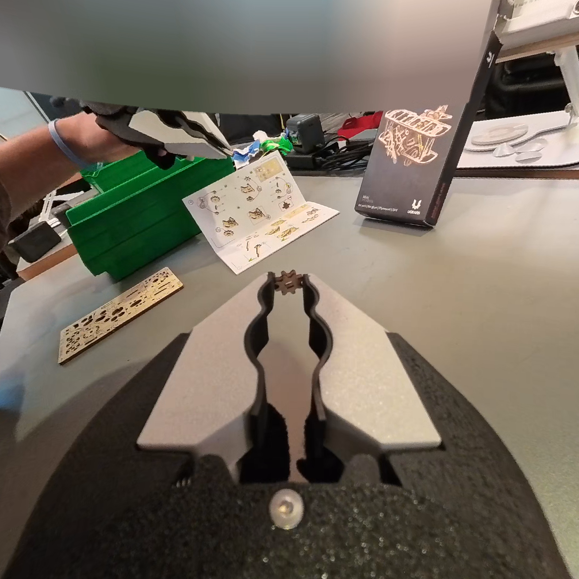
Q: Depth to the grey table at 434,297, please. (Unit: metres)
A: 0.229
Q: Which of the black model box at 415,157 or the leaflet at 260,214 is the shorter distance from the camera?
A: black model box
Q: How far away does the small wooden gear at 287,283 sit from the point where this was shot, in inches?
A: 5.9
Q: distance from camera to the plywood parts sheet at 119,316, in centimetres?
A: 37.9
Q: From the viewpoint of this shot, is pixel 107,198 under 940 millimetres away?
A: Yep
